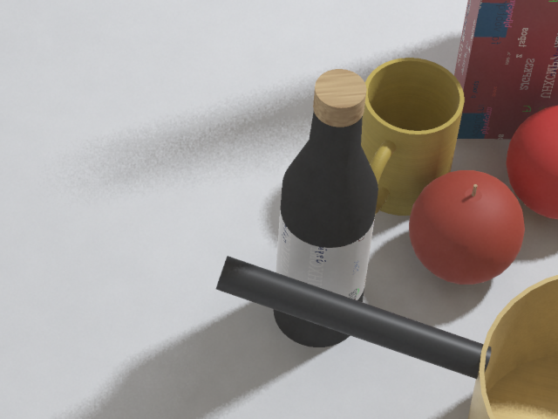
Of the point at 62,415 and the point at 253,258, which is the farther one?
the point at 253,258

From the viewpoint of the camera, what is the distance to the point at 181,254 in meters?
1.200

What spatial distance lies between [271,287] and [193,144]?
24.5cm

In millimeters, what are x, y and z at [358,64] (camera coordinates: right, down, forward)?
(61, -111, 1314)

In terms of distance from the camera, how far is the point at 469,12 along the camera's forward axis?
47.38 inches

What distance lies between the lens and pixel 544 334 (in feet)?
3.716

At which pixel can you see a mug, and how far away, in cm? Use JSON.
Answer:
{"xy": [411, 108], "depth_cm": 123.5}

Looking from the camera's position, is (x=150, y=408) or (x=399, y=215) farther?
(x=399, y=215)

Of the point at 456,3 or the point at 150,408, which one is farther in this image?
the point at 456,3

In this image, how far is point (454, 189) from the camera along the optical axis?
115.3 centimetres

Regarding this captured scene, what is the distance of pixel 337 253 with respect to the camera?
107.2 cm

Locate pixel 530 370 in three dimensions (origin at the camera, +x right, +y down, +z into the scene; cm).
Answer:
(16.9, 10.8, 114.9)

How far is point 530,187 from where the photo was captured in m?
1.191

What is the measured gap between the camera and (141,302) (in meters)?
1.174

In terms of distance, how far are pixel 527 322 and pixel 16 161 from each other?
39.2cm

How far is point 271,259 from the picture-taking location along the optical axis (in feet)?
3.937

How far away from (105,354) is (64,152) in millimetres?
177

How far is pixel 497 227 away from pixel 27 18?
16.50 inches
